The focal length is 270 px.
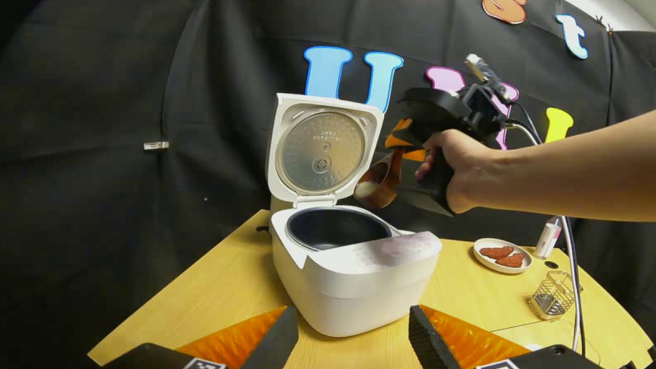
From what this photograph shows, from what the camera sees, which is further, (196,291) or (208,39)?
(208,39)

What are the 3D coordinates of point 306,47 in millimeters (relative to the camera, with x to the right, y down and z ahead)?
(-80, -517, 768)

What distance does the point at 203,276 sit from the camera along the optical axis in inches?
18.91

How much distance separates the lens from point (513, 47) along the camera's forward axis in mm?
661

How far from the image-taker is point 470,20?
2.176ft

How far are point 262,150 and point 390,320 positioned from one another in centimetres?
71.1

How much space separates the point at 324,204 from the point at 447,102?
0.400 metres

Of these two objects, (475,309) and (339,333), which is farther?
(475,309)

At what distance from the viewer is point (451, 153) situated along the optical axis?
239 millimetres

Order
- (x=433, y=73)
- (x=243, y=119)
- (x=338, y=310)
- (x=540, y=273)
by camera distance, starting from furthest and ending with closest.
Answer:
(x=243, y=119) > (x=433, y=73) > (x=540, y=273) > (x=338, y=310)

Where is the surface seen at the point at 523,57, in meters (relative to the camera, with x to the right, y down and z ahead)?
(0.706, -0.549, 0.663)

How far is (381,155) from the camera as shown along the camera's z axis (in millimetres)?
845

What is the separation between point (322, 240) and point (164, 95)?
0.802 meters

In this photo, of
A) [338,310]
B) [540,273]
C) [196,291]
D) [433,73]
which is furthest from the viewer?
[433,73]

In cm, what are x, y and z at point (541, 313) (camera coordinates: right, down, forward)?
(45.4, 31.8, 36.0)

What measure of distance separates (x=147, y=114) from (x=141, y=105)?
0.046 meters

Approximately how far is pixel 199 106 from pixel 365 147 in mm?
650

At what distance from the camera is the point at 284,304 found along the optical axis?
0.433m

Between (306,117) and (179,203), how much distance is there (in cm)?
72.9

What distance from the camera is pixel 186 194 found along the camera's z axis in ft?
2.993

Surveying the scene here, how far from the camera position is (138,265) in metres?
0.769

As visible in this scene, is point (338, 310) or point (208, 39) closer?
point (338, 310)

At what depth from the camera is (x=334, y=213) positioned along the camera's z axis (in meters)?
0.570
